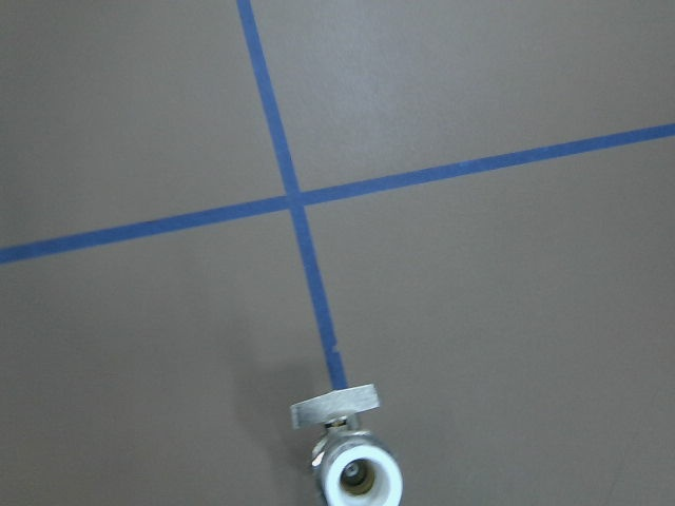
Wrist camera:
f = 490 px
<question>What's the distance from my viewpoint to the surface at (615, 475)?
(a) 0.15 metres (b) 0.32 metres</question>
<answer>b</answer>
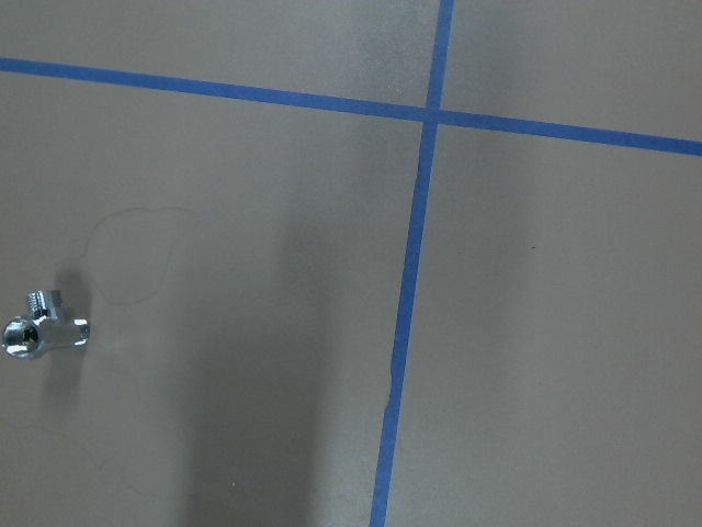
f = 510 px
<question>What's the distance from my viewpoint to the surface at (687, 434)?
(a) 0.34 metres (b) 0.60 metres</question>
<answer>a</answer>
